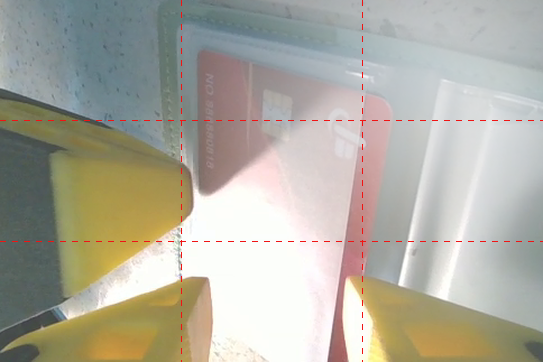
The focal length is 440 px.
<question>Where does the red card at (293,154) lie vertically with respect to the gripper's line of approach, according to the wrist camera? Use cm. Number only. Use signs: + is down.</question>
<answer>-2.4</answer>
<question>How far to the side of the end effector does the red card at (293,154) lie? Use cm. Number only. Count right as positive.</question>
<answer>0.4</answer>
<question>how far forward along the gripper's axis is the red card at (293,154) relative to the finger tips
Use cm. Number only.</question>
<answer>2.0</answer>
